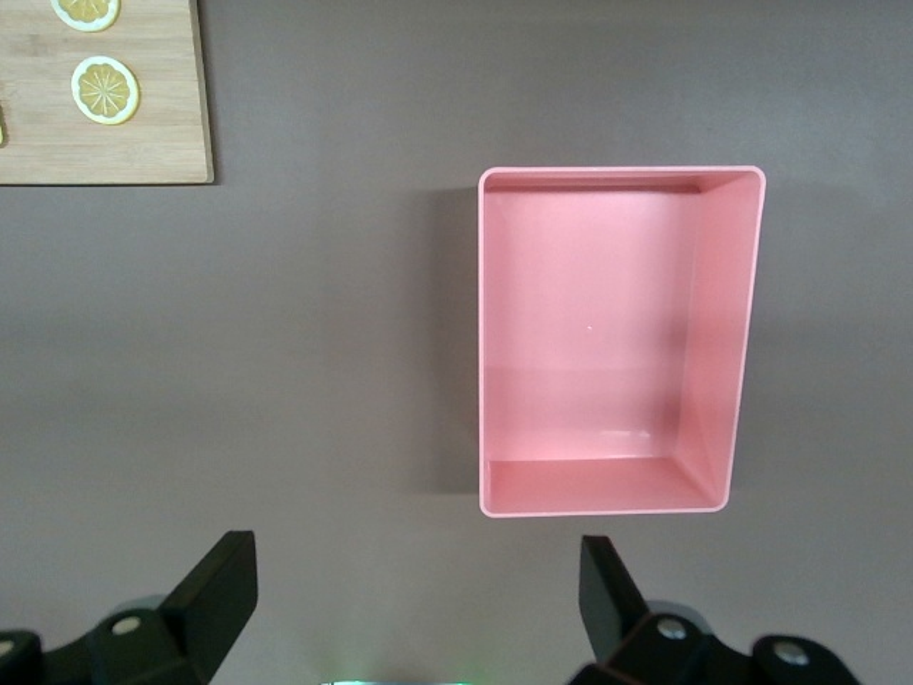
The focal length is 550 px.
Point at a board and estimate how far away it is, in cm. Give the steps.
Pixel: (52, 146)
Opposite edges: (106, 29), (106, 183)
Span in pixels = 183 - 29 = 154 px
Actual span ≈ 13.6 cm
Depth = focal length * actual span / span in pixels = 550 * 13.6 / 154 = 48.6 cm
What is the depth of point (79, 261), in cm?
56.2
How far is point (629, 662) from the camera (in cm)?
9.4
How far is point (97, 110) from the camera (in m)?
0.514
